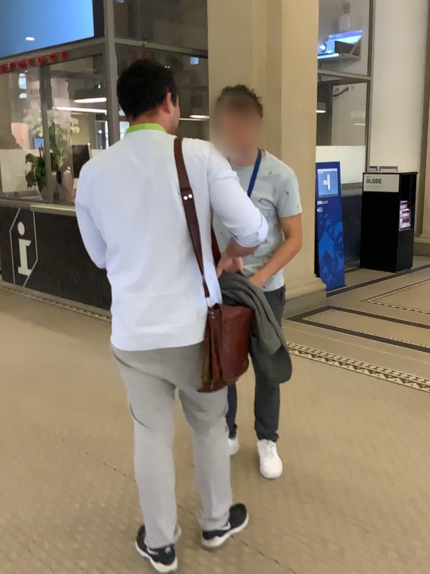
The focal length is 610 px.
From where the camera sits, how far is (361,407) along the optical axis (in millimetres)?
3644

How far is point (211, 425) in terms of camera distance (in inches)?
90.1

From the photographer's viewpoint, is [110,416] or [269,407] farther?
[110,416]

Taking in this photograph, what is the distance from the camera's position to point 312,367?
436 centimetres

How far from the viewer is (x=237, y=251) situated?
7.29ft

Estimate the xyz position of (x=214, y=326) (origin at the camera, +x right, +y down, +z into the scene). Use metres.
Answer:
(0.00, 0.13, 2.02)

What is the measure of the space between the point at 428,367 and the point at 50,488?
105 inches

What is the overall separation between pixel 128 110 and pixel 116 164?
195mm

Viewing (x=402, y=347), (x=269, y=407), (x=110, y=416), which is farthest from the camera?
(x=402, y=347)

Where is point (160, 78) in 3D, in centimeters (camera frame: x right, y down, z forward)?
(-18, -70, 203)

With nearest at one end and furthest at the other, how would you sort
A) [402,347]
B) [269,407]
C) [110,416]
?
1. [269,407]
2. [110,416]
3. [402,347]

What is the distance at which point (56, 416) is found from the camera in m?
3.63

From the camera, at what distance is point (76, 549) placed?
2.42m

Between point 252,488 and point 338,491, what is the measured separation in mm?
392

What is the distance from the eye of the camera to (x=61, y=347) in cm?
488

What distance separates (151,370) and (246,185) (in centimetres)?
95

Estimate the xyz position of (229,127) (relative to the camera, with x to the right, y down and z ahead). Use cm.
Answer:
(6, -66, 252)

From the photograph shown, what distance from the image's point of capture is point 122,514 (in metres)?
2.63

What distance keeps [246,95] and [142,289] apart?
40.5 inches

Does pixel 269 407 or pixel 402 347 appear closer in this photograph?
pixel 269 407

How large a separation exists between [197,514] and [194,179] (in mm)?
1314

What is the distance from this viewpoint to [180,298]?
2.01m
